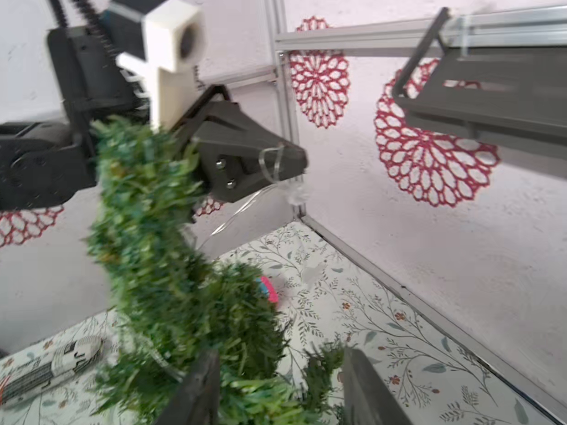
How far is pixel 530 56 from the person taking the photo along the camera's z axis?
11.17 inches

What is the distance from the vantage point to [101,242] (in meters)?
0.126

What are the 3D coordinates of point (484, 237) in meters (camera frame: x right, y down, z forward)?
(0.286, 0.032, 0.439)

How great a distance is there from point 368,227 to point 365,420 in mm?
606

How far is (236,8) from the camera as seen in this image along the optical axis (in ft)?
2.050

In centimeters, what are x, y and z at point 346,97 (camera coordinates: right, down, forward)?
(12.1, -20.8, 57.7)

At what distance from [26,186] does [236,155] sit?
18.0 centimetres

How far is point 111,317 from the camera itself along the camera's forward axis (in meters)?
0.638

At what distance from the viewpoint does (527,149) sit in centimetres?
26.0

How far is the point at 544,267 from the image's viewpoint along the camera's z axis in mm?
386

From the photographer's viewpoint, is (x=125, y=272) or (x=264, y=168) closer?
(x=125, y=272)

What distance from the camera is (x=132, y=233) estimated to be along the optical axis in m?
0.122

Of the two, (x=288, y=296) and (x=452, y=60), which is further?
(x=288, y=296)

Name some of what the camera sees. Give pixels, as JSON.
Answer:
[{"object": "string light", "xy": [269, 162]}]

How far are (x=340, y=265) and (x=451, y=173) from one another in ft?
0.988

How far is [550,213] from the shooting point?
1.171 feet

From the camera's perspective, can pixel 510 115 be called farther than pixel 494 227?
No

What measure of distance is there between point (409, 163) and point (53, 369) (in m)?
0.666
